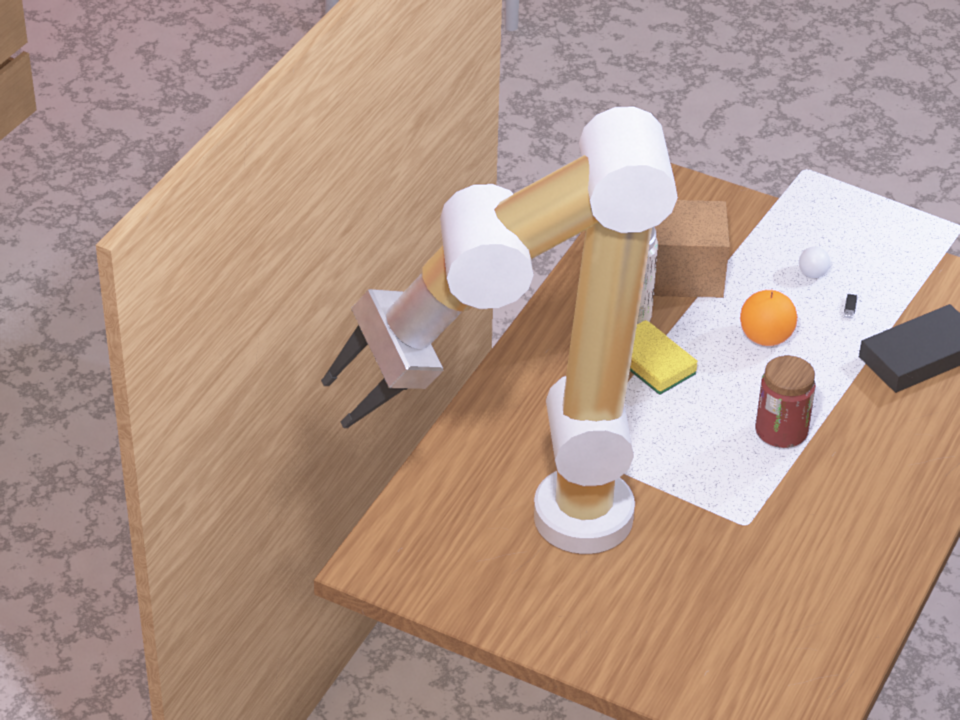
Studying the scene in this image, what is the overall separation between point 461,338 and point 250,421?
68.1 centimetres

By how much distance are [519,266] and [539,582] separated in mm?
467

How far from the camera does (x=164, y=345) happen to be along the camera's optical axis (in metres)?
2.80

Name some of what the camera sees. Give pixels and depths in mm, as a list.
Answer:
- plug [850, 305]: 3186 mm
- sponge [660, 359]: 3078 mm

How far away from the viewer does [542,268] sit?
4432 mm

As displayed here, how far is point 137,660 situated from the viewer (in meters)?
3.73

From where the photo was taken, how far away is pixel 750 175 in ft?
15.24

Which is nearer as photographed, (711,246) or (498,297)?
(498,297)

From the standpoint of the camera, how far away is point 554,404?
279.5 cm

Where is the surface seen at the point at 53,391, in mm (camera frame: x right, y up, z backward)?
(-743, -55, -4168)

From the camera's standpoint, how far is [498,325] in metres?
4.32

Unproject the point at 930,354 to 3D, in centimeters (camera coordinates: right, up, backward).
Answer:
(58.1, 0.7, -308.6)

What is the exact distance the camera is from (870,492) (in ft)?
9.66

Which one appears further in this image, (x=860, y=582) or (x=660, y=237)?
(x=660, y=237)

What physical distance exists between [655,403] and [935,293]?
0.45m

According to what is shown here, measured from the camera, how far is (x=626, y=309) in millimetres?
2632

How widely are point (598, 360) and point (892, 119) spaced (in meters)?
2.27

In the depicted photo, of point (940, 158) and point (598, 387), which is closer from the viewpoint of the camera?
point (598, 387)
